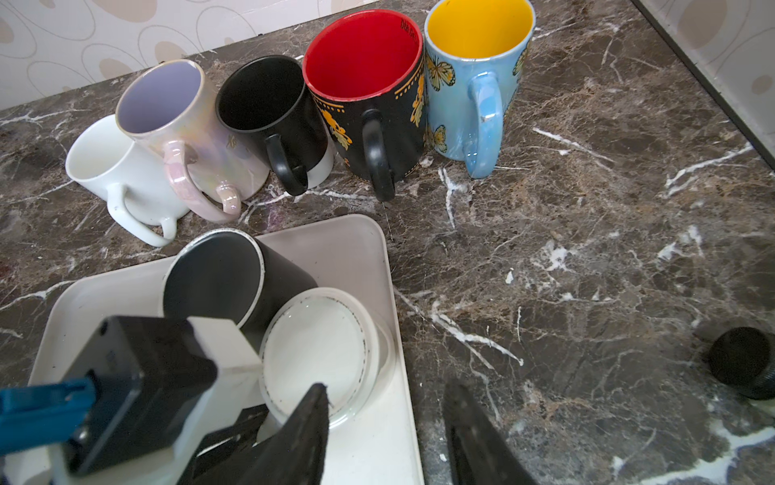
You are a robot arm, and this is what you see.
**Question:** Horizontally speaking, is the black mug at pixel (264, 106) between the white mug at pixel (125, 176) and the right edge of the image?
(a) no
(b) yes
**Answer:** b

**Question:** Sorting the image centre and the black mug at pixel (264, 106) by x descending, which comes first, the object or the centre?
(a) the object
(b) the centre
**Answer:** b

